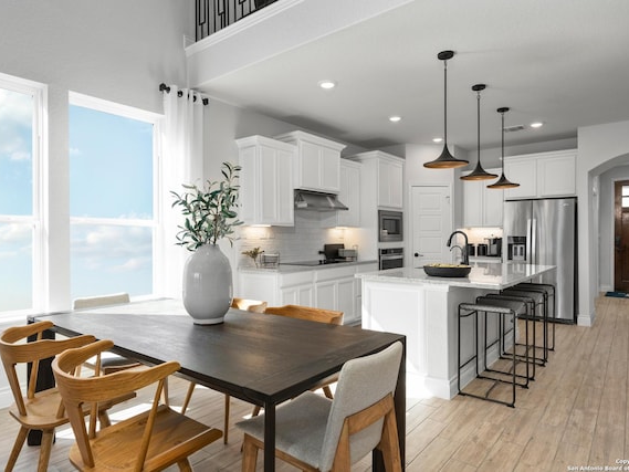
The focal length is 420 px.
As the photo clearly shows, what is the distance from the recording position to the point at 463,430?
2.72 metres

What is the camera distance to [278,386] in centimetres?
134

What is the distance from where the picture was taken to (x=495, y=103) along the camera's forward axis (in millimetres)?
4903

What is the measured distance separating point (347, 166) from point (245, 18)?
113 inches

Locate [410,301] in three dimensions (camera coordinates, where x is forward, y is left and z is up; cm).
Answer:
(348, -80, -54)

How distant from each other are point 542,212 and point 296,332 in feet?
17.7

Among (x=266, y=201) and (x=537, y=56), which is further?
(x=266, y=201)

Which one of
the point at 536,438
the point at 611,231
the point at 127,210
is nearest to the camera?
the point at 536,438

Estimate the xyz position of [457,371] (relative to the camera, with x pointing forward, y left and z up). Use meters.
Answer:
(3.42, -1.16, -1.11)

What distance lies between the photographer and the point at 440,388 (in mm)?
3292

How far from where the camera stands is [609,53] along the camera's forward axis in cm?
355

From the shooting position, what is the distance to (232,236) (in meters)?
4.87

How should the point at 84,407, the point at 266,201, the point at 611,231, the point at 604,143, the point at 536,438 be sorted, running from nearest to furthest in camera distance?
1. the point at 84,407
2. the point at 536,438
3. the point at 266,201
4. the point at 604,143
5. the point at 611,231

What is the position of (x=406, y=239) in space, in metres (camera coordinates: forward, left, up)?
(7.08, -1.55, -0.06)

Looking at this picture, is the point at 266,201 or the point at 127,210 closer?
the point at 127,210

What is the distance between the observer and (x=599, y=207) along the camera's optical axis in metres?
9.07

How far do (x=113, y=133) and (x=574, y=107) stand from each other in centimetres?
521

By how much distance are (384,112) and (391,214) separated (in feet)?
6.43

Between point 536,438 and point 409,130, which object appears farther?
point 409,130

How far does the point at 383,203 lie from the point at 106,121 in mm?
4005

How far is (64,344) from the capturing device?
6.04ft

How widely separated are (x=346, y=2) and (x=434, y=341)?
2.67m

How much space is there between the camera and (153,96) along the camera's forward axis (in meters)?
4.06
